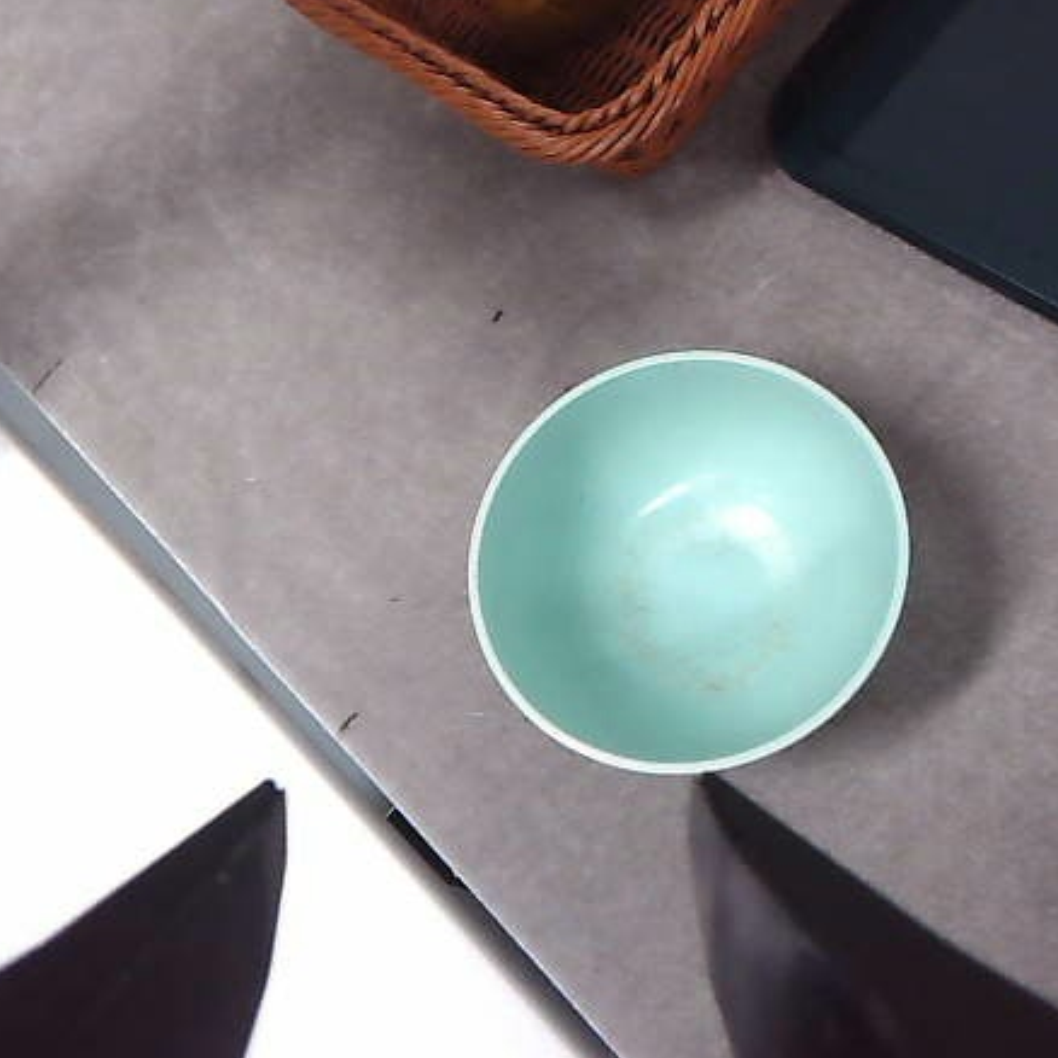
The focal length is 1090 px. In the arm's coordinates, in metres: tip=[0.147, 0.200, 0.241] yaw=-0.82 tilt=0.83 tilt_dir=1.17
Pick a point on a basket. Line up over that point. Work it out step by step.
Basket: pixel (670, 66)
Going straight down, the gripper lands at: (792, 910)
Offset right in the image ≈ -0.003 m
Offset up in the image ≈ 0.239 m
Image right, in the arm's axes = (cos(yaw), sin(yaw)) = (cos(-0.82), sin(-0.82)) = (0.682, -0.731)
Image up, in the arm's axes = (-sin(yaw), cos(yaw)) = (0.731, 0.682)
Move = offset right × image right + offset up × image up = -0.003 × (0.682, -0.731) + 0.239 × (0.731, 0.682) = (0.173, 0.165) m
Goal = tip + move = (0.147, 0.200) + (0.173, 0.165) = (0.320, 0.365) m
Length of the move = √(0.173² + 0.165²) = 0.239 m
Lined up already (within 0.02 m)? 0.239 ≥ 0.02, so no
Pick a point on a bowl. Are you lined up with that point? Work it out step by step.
Bowl: pixel (692, 542)
Going straight down, the gripper lands at: (792, 910)
Offset right in the image ≈ -0.019 m
Offset up in the image ≈ 0.110 m
Image right, in the arm's axes = (cos(yaw), sin(yaw)) = (cos(-0.82), sin(-0.82)) = (0.682, -0.731)
Image up, in the arm's axes = (-sin(yaw), cos(yaw)) = (0.731, 0.682)
Move = offset right × image right + offset up × image up = -0.019 × (0.682, -0.731) + 0.110 × (0.731, 0.682) = (0.067, 0.089) m
Goal = tip + move = (0.147, 0.200) + (0.067, 0.089) = (0.214, 0.289) m
Length of the move = √(0.067² + 0.089²) = 0.111 m
Lined up (within 0.02 m)? 0.111 ≥ 0.02, so no
